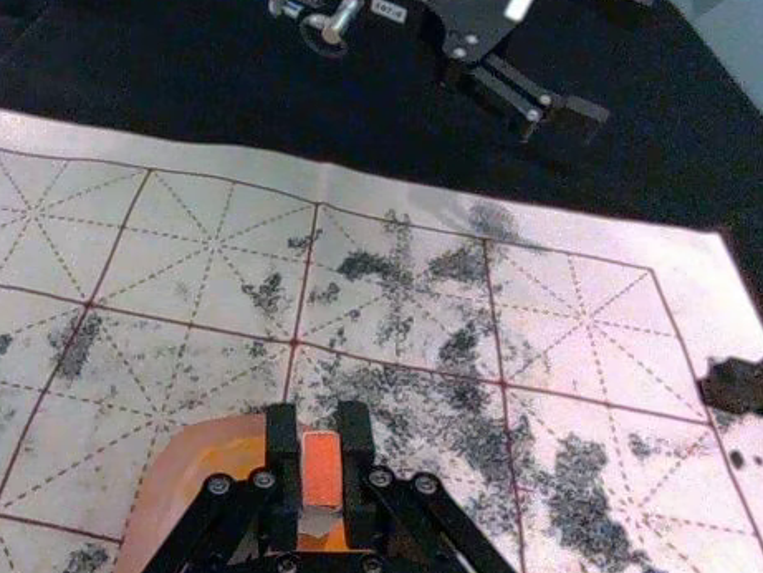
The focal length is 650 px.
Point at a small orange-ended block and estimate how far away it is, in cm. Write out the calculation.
Position in the image: (320, 446)
Edge pixels: (321, 431), (321, 505)
Size in the image = 505 - 431 = 74 px
Physical size: about 1.7 cm
Depth = focal length * physical size / size in the image = 650 * 1.7 / 74 = 14.9 cm
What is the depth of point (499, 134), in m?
0.460
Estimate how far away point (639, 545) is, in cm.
25.3
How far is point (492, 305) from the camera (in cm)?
33.9
